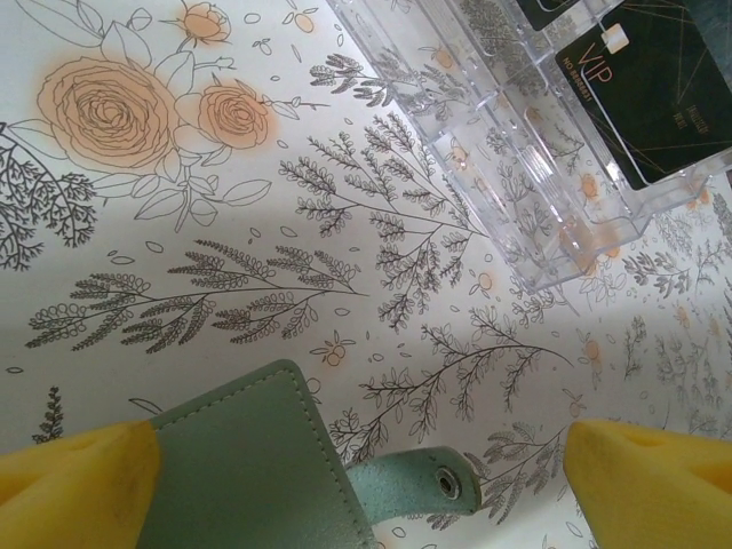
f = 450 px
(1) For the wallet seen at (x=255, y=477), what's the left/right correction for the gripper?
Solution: 0.030 metres to the left
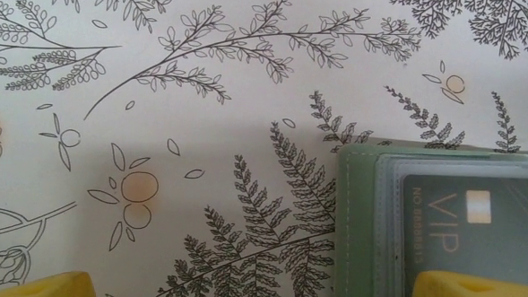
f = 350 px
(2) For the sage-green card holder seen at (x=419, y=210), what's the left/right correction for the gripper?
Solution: 0.051 metres to the right
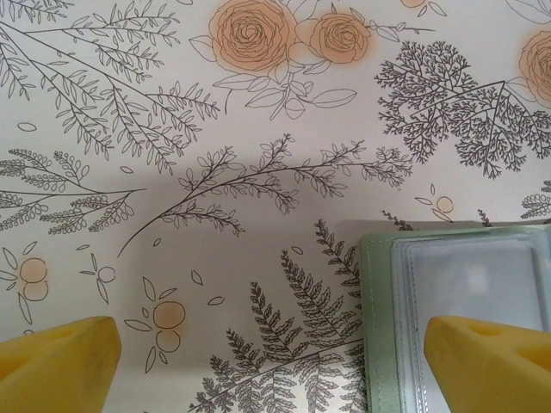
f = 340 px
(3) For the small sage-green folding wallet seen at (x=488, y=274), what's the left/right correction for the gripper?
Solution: 0.087 metres to the right
